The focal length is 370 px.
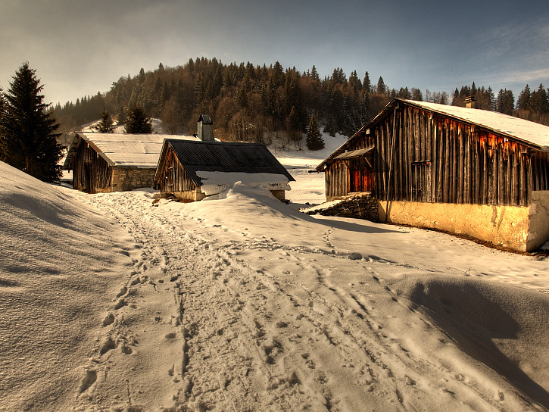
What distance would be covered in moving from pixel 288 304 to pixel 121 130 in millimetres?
74151

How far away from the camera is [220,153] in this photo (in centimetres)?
2155

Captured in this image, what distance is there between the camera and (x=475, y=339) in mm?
5417

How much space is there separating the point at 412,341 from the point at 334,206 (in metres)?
14.7

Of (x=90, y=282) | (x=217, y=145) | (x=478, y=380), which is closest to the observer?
(x=478, y=380)

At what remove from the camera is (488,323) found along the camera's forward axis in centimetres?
587

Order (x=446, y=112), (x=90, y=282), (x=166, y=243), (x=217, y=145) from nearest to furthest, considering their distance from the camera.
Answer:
(x=90, y=282)
(x=166, y=243)
(x=446, y=112)
(x=217, y=145)

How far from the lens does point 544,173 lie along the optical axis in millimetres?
12898

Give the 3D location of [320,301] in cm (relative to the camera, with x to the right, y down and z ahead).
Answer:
(74, 152, 577)

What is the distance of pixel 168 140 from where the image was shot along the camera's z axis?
21650 mm

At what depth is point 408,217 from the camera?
17090 mm

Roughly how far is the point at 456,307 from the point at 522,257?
802 centimetres

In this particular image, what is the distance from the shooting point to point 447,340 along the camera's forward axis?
4942mm

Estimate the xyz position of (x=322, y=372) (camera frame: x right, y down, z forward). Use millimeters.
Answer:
(559, 1901, 4124)

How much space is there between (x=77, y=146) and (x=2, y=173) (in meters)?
25.4

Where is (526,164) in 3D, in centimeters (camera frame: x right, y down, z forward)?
(884, -144, 1253)

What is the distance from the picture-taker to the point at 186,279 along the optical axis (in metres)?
6.70

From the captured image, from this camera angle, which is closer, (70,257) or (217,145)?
(70,257)

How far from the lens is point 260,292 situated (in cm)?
606

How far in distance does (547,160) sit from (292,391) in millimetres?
13913

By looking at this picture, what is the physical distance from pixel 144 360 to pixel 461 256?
10796 millimetres

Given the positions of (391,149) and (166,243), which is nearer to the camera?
(166,243)
